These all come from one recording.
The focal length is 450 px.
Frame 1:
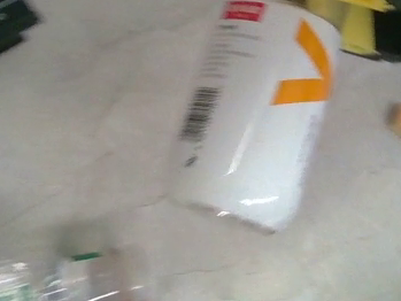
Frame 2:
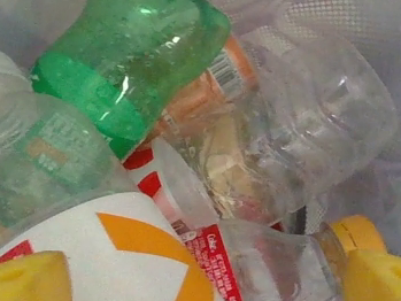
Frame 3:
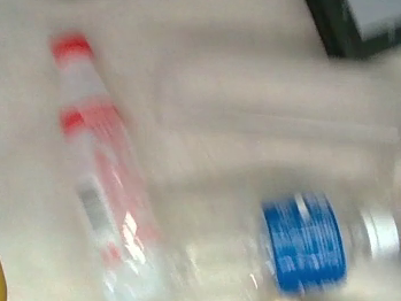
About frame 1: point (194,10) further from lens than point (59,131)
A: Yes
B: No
A
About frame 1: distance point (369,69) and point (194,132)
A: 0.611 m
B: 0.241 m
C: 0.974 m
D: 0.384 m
D
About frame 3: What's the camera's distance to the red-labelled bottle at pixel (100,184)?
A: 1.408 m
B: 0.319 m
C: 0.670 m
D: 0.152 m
B
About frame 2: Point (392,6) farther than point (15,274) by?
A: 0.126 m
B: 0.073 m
B
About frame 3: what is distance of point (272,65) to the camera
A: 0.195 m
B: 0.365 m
B
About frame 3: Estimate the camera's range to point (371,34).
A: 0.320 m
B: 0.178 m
A
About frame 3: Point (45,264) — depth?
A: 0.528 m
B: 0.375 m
B
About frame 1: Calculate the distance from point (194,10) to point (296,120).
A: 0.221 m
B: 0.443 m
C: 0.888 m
A
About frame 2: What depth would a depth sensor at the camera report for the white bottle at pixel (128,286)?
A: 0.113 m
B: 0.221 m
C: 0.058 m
A
